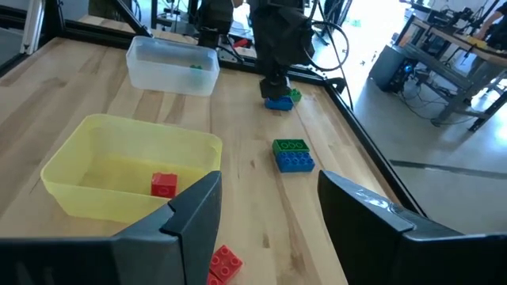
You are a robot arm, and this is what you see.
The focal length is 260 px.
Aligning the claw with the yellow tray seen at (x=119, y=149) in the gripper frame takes 20.7 centimeters to the left and 8.9 centimeters down.
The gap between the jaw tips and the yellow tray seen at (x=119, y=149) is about 34.1 centimeters.
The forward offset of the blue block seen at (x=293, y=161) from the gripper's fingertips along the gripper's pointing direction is 31.6 centimeters.
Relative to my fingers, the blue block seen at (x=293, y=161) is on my right.
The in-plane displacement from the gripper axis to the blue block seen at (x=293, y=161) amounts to 6.1 centimeters to the right and 13.7 centimeters down.
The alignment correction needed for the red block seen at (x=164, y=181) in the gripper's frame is 12.5 centimeters to the left and 11.2 centimeters down.
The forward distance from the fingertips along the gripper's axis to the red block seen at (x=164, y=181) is 20.1 centimeters.
